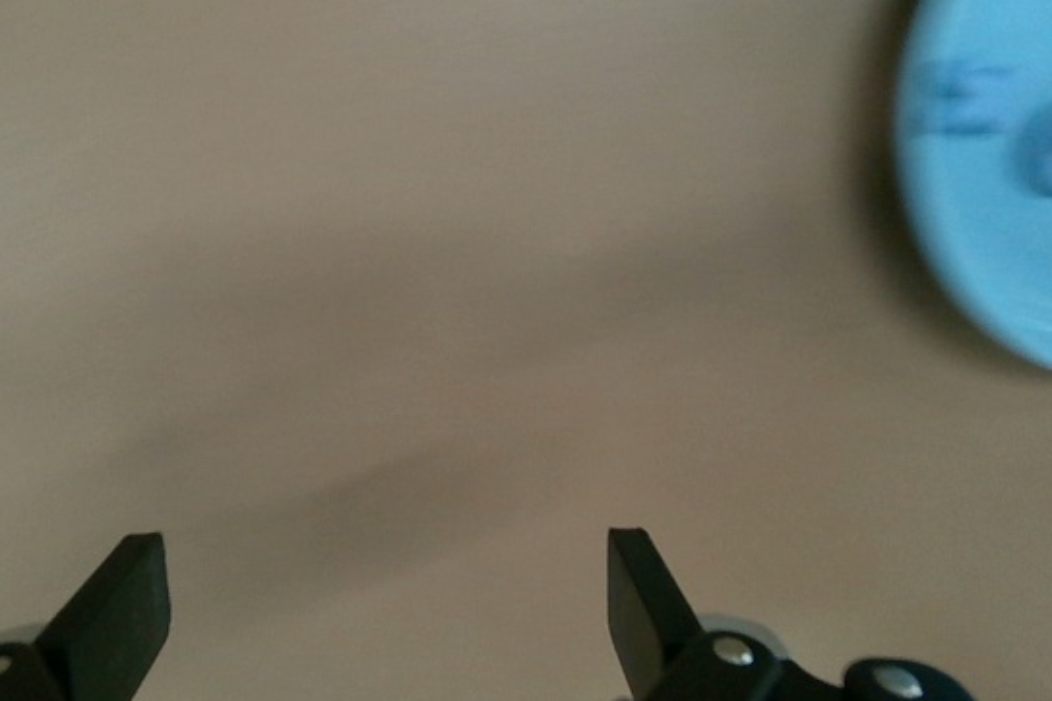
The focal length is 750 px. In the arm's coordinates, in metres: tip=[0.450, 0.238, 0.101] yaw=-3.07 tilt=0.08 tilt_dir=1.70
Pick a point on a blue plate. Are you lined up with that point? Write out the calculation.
Blue plate: pixel (977, 66)
Going straight down, the gripper lands at: (401, 378)
Gap right in the picture ≈ 0.192 m
Gap up in the picture ≈ 0.108 m
Picture right, in the arm's axes = (cos(yaw), sin(yaw)) = (cos(-3.07), sin(-3.07)) = (-0.997, -0.072)
Picture up, in the arm's axes = (-sin(yaw), cos(yaw)) = (0.072, -0.997)
Move = gap right × picture right + gap up × picture up = 0.192 × (-0.997, -0.072) + 0.108 × (0.072, -0.997) = (-0.184, -0.121) m
Goal = tip + move = (0.450, 0.238) + (-0.184, -0.121) = (0.266, 0.117) m
Distance to move = √((-0.184)² + (-0.121)²) = 0.220 m
Lined up (within 0.02 m)? 0.220 ≥ 0.02, so no
